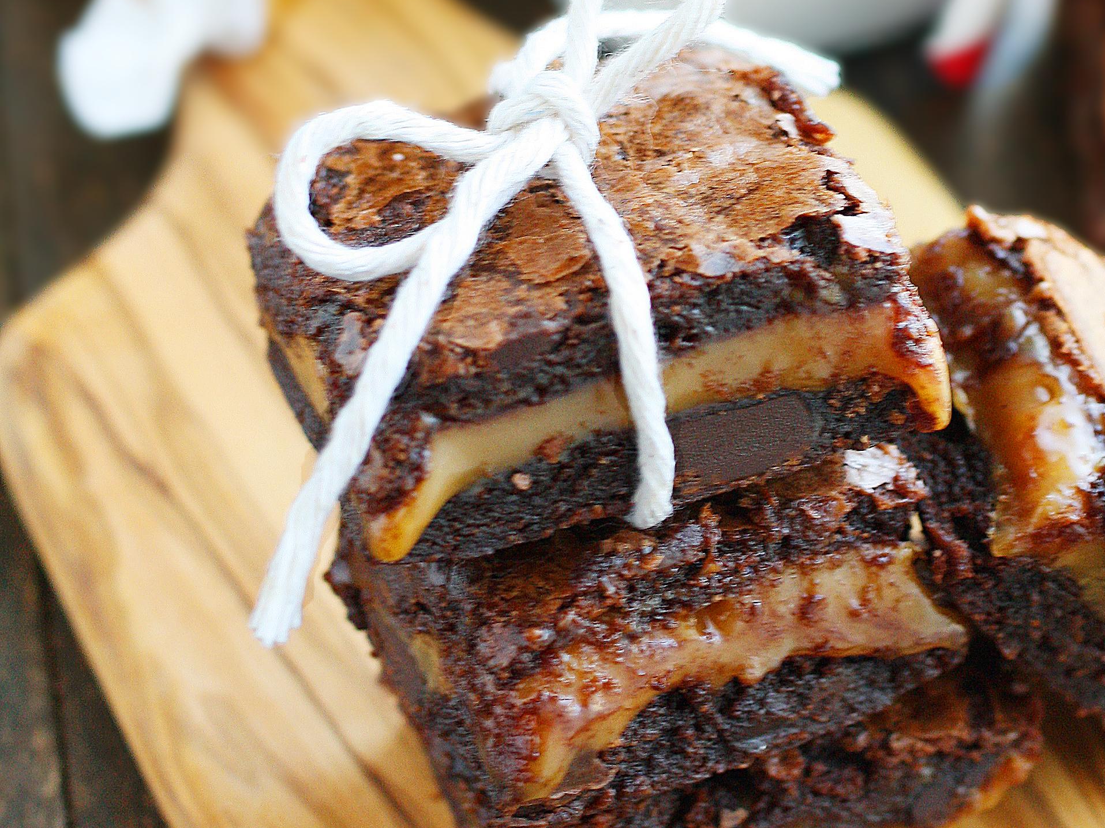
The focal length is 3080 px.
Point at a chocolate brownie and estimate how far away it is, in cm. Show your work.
Pixel: (546, 332)
Edges: (283, 386), (902, 251)
Size in pixels = √((902 - 283)² + (386 - 251)²) = 634 px
Actual size ≈ 5.9 cm
Depth = focal length · actual size / size in pixels = 3080 · 5.9 / 634 = 28.7 cm
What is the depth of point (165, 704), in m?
0.344
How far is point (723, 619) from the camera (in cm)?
30.1
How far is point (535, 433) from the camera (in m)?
0.283
